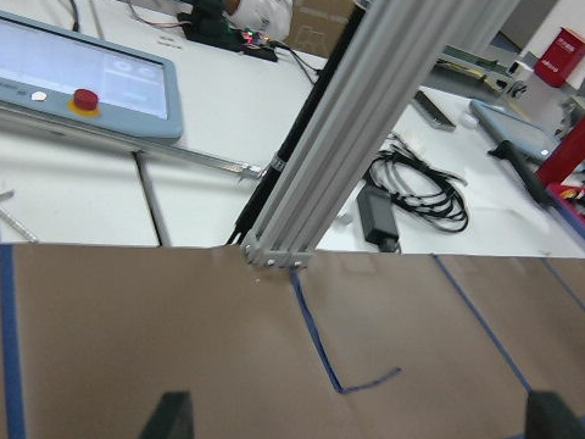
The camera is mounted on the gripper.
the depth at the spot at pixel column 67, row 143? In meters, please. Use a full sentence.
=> Along the camera's viewing axis, the spot at pixel column 67, row 143 is 0.678 m out.
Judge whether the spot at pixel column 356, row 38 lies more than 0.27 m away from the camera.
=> yes
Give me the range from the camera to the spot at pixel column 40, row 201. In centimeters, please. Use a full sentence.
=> The distance from the camera to the spot at pixel column 40, row 201 is 59.4 cm.
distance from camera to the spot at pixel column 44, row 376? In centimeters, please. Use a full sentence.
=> From the viewpoint of this photo, the spot at pixel column 44, row 376 is 38.7 cm away.
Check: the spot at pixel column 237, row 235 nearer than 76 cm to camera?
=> yes
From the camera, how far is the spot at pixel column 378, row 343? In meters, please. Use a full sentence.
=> The distance from the camera to the spot at pixel column 378, row 343 is 0.550 m.
